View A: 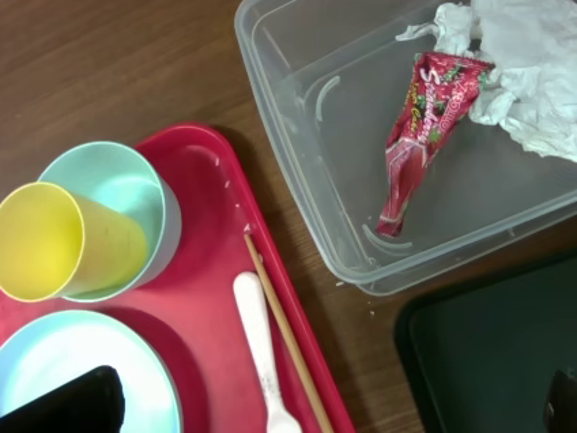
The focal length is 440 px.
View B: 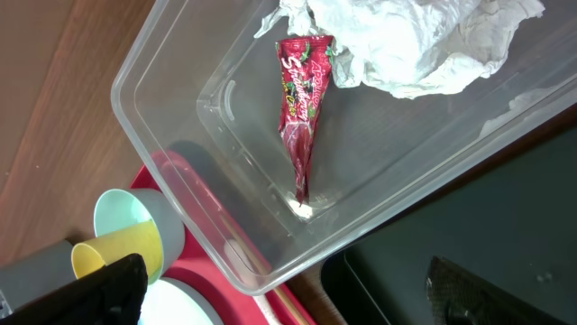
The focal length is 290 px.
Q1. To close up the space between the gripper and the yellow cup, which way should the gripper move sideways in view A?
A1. left

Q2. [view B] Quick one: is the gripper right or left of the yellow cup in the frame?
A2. right

